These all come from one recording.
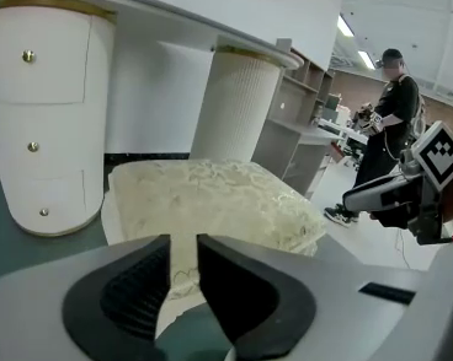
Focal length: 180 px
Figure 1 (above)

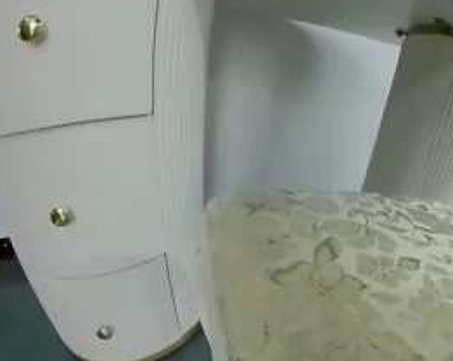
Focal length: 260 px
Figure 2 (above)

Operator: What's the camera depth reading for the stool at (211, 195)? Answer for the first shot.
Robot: 0.295 m.
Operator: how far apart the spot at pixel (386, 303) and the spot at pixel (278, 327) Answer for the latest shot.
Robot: 0.060 m.
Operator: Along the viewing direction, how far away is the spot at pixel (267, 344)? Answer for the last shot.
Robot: 0.101 m.
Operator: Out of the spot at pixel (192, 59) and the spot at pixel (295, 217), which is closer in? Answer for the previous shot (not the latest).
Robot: The spot at pixel (295, 217).
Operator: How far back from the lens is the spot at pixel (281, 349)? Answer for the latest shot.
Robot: 0.097 m.
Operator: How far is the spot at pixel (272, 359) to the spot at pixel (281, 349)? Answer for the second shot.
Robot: 0.006 m.
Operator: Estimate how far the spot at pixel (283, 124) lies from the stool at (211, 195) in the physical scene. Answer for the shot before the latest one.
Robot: 1.174 m.
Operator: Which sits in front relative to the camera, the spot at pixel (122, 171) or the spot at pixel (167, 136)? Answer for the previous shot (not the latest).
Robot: The spot at pixel (122, 171).
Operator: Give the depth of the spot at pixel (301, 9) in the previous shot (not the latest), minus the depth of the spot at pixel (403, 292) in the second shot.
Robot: 1.012 m.
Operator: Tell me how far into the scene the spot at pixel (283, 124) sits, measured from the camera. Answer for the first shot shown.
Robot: 1.301 m.
